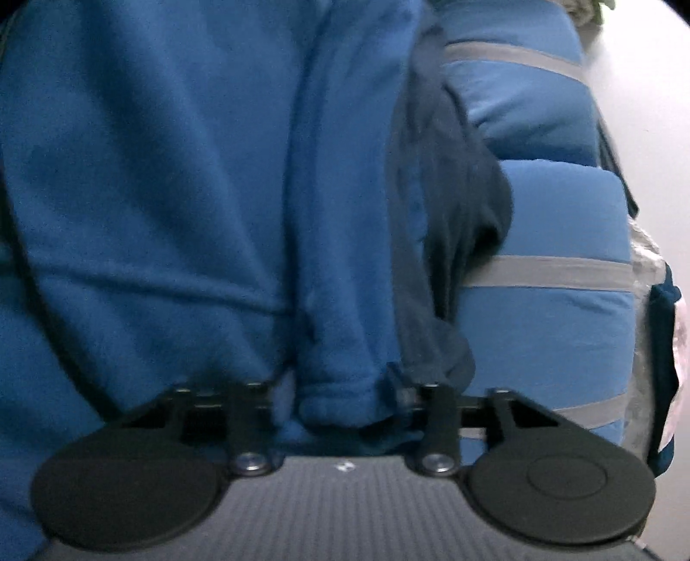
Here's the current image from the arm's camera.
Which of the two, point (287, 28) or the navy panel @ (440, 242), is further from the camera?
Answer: navy panel @ (440, 242)
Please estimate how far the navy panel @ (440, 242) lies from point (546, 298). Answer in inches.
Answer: 7.8
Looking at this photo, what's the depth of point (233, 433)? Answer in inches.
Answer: 2.6
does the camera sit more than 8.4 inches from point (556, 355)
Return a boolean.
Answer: True
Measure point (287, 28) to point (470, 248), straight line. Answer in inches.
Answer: 12.5
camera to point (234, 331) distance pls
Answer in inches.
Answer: 4.6
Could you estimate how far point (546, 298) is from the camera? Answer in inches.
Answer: 14.9
